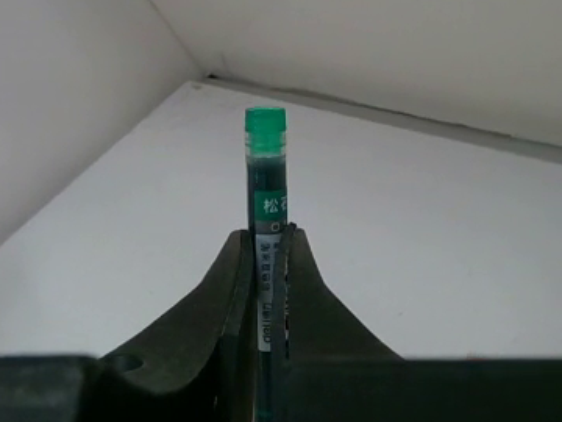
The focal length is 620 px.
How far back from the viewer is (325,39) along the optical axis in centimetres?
63.9

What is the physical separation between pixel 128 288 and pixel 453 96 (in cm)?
37.3

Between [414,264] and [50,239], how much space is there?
21.70 inches

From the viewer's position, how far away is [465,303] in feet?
1.35

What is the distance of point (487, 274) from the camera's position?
16.53 inches

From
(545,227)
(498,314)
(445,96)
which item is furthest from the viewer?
(445,96)

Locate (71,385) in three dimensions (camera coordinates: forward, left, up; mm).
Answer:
(34, 11, -9)

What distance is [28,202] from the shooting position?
0.96 metres

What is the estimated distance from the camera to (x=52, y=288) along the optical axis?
73.2cm

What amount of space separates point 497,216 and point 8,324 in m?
0.56

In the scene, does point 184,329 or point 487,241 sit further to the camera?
point 487,241

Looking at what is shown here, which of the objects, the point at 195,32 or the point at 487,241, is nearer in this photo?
the point at 487,241

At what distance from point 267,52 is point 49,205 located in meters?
0.41

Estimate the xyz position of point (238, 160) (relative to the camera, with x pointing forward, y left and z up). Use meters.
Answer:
(0.717, 0.050, 0.060)

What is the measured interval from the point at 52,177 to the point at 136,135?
0.506 ft

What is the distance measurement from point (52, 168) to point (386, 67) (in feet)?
1.95

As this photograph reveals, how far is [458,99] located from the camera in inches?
21.39

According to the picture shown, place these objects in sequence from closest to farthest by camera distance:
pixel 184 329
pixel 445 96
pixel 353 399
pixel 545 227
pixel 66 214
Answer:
pixel 353 399, pixel 184 329, pixel 545 227, pixel 445 96, pixel 66 214

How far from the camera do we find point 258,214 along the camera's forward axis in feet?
0.43

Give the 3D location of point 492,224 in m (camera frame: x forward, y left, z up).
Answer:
(0.448, -0.154, -0.009)

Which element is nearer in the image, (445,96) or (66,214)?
(445,96)

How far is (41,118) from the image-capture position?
3.066 ft

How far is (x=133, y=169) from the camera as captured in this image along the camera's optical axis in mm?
847
